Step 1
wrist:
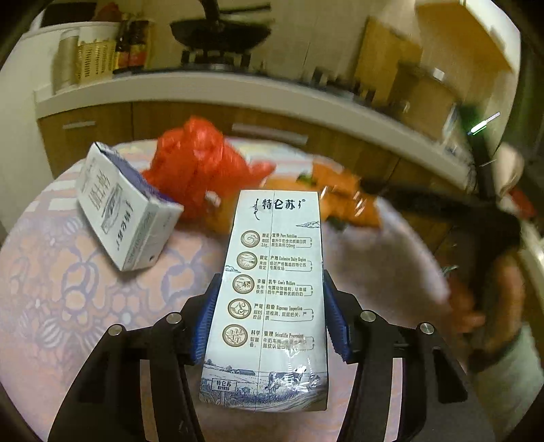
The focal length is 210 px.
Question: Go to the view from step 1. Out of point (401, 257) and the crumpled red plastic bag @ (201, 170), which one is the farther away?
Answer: Point (401, 257)

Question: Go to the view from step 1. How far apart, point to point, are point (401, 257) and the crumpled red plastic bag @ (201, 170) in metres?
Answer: ~0.243 m

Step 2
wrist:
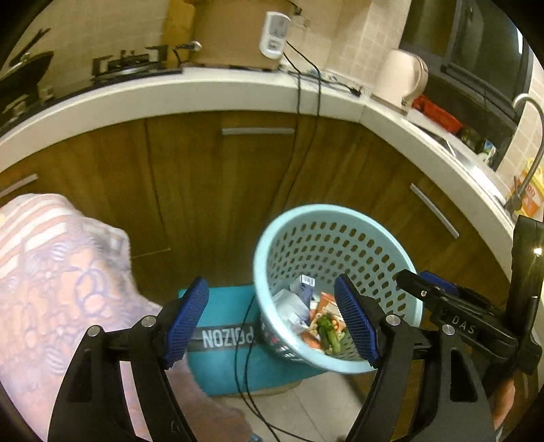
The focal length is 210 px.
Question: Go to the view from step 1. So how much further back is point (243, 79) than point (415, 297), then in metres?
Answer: ~0.116 m

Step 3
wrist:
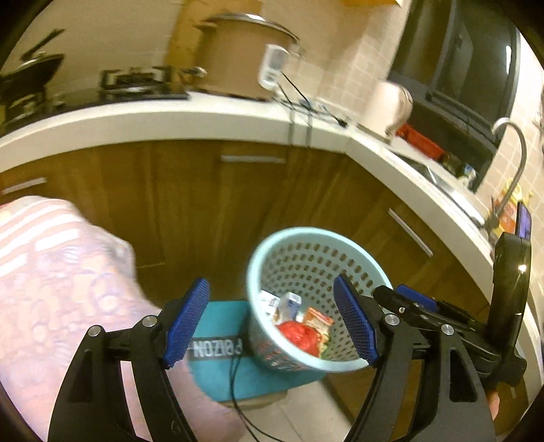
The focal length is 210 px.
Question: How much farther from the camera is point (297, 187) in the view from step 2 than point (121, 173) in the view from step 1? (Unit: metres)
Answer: 0.415 m

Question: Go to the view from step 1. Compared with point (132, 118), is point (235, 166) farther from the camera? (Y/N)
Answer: N

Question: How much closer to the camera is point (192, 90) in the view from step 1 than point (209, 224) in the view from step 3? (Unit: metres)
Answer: 0.193 m

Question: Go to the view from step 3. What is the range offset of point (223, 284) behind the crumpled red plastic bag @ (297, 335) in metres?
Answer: ~0.342 m

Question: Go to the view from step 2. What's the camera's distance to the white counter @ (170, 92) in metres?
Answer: ~0.227 m

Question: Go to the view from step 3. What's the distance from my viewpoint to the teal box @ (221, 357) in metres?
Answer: ~0.395 m

